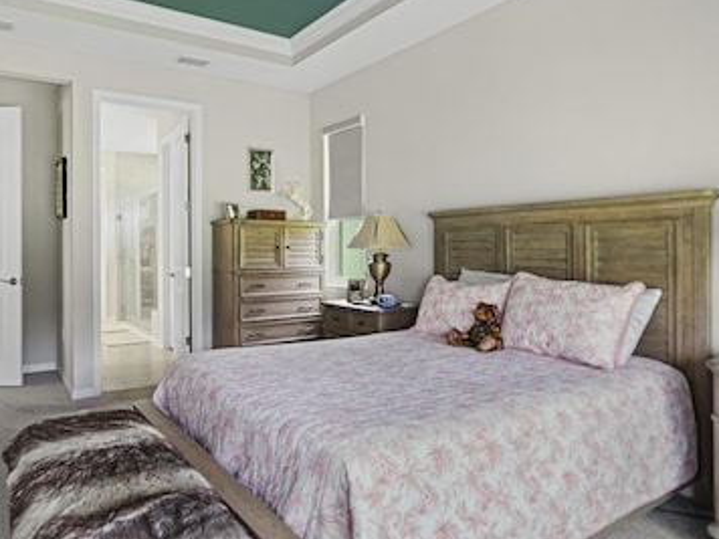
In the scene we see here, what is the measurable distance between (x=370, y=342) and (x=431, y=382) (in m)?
0.88

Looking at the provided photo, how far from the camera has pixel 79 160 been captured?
4.15m

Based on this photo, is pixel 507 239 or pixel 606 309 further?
pixel 507 239

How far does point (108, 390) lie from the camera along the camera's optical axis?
14.5 feet

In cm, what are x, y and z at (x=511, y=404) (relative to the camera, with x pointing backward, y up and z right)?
(-189, -46, 51)

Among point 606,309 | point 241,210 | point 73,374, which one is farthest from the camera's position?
point 241,210

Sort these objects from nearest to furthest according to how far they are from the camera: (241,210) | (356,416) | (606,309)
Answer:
(356,416)
(606,309)
(241,210)

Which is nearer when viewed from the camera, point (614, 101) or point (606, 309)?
point (606, 309)

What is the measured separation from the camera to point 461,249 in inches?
151

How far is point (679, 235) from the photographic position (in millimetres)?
2769

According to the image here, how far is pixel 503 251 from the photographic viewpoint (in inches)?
139

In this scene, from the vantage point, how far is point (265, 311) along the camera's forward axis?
4601mm

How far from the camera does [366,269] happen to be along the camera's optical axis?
4.87 meters

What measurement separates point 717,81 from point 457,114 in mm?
1608

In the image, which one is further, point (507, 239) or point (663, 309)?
point (507, 239)

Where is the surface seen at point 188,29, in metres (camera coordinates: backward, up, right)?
(-4.06, 1.93, -1.38)

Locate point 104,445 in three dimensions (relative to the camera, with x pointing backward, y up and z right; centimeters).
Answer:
(-182, -63, -92)

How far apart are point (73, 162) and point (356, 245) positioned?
244cm

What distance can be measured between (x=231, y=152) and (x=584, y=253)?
3.29 meters

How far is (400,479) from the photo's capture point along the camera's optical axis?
1.48m

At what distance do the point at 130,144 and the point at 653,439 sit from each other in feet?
23.5

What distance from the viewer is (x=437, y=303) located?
3.32 meters

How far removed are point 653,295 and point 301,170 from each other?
3568 millimetres
